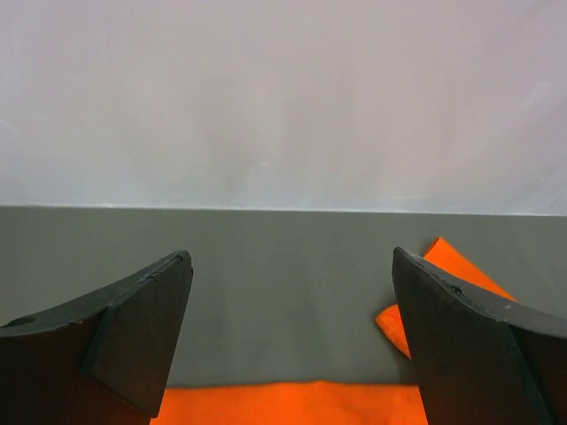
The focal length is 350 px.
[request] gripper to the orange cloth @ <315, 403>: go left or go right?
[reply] Going by the photo, right.
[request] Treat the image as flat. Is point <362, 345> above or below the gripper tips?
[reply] In the image, point <362, 345> is below the gripper tips.
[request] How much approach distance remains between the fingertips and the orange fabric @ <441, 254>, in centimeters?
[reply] Around 11 cm forward.
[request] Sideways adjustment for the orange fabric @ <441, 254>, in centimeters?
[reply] 16 cm right to line up with the orange fabric @ <441, 254>.
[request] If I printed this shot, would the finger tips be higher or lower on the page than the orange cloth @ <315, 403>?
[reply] In the shot, the finger tips appear higher than the orange cloth @ <315, 403>.
